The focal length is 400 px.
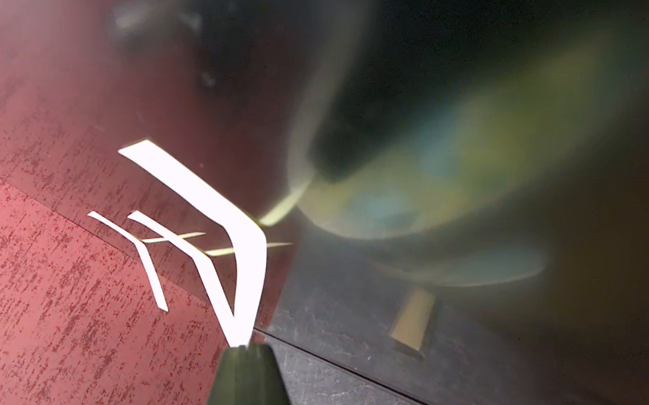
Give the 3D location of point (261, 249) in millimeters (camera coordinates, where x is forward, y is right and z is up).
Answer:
(110, -18, -11)

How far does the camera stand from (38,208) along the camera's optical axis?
0.597 meters

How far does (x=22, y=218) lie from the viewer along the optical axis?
58.3 cm

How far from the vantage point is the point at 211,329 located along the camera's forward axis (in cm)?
78.0

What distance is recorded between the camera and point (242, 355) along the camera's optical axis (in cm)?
9.1

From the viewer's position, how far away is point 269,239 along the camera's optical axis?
0.115 metres

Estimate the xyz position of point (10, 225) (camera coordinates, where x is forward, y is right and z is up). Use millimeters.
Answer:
(572, -507, -40)

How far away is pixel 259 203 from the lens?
92 millimetres

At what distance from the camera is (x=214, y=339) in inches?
30.84

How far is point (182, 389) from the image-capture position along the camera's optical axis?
74.0 cm

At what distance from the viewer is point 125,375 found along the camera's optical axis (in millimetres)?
679
